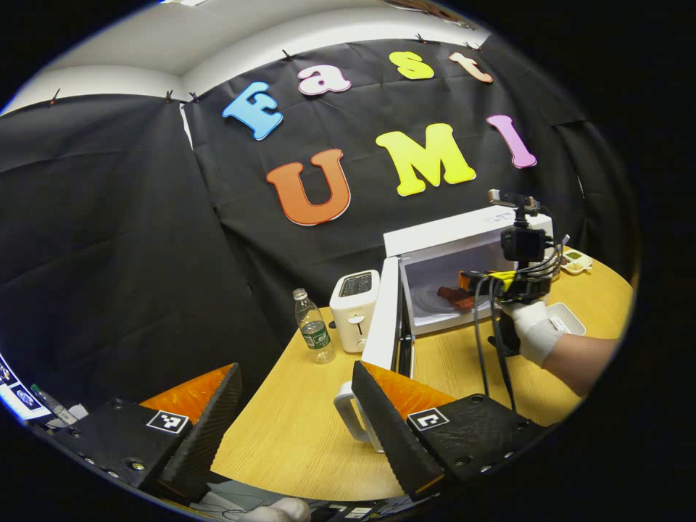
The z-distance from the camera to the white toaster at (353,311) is 19 inches.
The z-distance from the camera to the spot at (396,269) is 16 inches.
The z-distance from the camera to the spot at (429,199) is 32 inches.
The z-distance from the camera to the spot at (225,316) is 29 inches.
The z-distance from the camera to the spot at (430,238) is 20 inches.
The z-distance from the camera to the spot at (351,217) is 33 inches.
